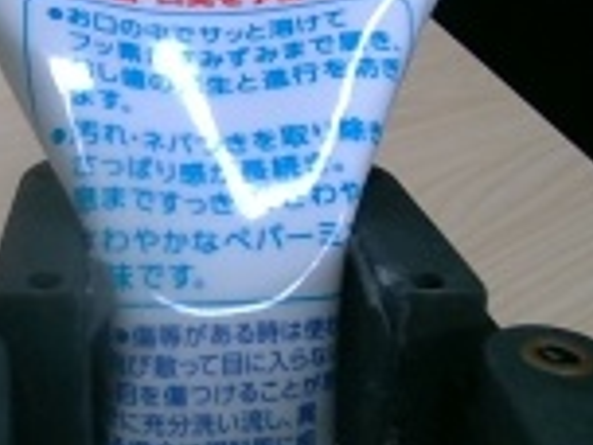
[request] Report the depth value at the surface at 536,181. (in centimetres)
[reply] ~52.6 centimetres
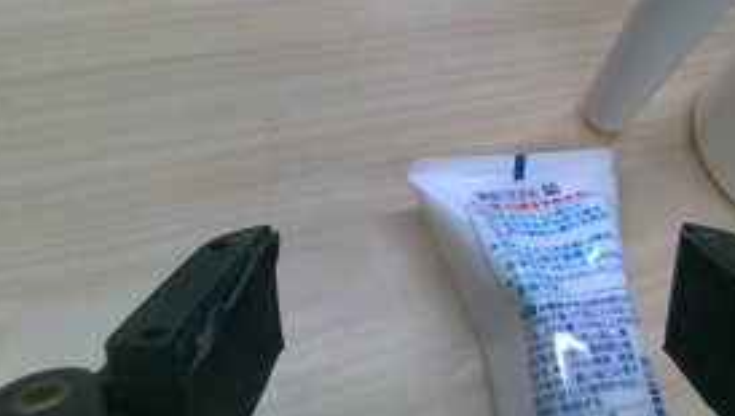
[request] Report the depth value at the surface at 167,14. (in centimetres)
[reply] ~20.1 centimetres
